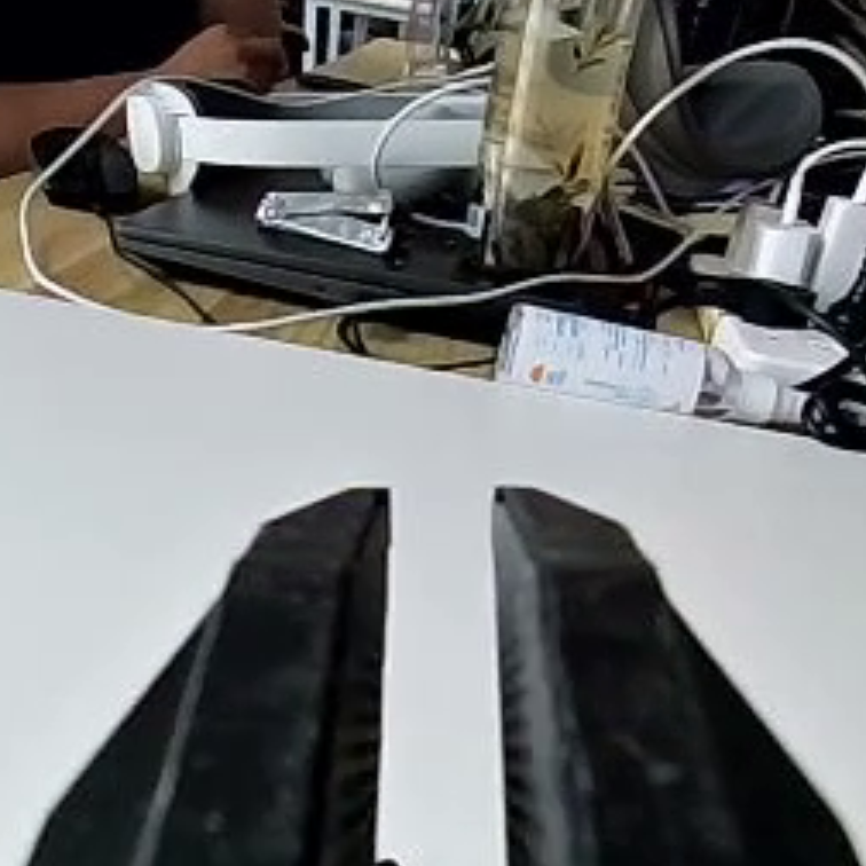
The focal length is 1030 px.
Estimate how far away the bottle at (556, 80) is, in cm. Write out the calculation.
Real size ≈ 6.3 cm
Edge pixels: (496, 71), (622, 90)
Size in the image = √((622 − 496)² + (90 − 71)²) = 127 px
Depth = focal length × real size ÷ size in the image = 1030 × 6.3 ÷ 127 = 51.1 cm
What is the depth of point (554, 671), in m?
0.066
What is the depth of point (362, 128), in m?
0.599
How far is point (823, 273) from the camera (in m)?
0.553
